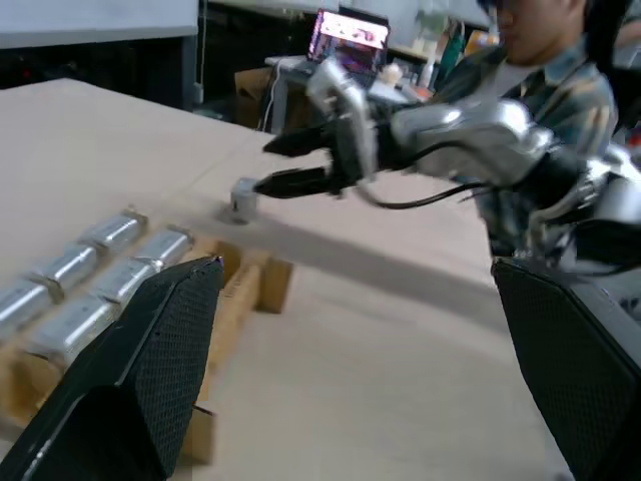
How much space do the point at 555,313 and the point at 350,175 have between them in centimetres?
28.7

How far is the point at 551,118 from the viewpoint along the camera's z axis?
792mm

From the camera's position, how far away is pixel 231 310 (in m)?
0.28

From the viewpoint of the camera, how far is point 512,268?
0.296 ft

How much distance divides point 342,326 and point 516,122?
22.2cm

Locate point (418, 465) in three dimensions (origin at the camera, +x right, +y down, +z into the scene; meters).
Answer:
(0.062, 0.142, 0.251)

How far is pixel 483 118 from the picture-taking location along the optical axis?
321 mm

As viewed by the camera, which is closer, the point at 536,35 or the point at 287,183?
the point at 287,183

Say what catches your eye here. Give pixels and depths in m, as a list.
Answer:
- plaid shirt (547,74): 0.819 m

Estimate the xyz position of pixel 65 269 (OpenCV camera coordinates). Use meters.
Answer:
(-0.174, 0.017, 0.267)

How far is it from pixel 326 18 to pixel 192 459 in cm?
168.1

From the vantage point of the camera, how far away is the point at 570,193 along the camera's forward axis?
33.1 centimetres

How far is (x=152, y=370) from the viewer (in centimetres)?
6.4

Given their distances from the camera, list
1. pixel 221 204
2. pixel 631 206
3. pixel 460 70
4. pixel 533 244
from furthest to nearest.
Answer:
pixel 460 70
pixel 221 204
pixel 533 244
pixel 631 206

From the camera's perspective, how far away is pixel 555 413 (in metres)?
0.07

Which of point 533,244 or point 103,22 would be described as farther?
point 103,22

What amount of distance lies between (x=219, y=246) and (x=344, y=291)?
0.414 ft

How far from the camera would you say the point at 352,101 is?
320 millimetres
